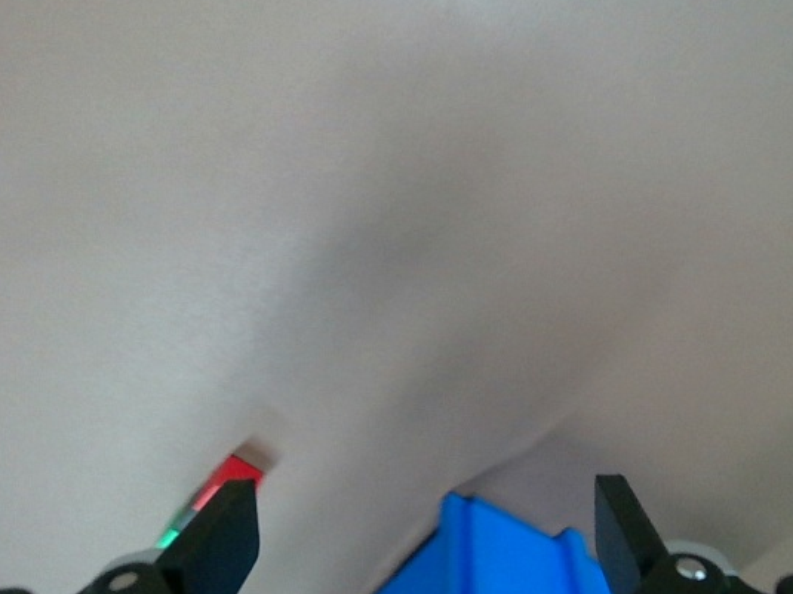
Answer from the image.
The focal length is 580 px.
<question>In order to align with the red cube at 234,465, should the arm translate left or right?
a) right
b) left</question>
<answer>b) left</answer>
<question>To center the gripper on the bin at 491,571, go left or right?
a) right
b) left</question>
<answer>a) right</answer>
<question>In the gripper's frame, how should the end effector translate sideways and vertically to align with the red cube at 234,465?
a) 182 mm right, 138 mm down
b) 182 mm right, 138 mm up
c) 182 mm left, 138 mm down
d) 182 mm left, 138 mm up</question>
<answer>c) 182 mm left, 138 mm down</answer>
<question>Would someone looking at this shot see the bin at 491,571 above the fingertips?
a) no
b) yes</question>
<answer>a) no</answer>
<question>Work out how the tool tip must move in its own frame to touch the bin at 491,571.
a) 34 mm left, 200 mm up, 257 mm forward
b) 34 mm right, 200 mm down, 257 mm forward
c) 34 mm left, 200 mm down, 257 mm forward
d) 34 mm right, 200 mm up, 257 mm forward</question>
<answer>b) 34 mm right, 200 mm down, 257 mm forward</answer>
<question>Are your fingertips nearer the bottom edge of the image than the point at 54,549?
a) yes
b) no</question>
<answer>b) no</answer>
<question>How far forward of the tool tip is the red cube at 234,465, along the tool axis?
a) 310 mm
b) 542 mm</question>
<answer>a) 310 mm</answer>
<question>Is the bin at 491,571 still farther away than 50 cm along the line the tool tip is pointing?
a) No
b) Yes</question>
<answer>a) No</answer>
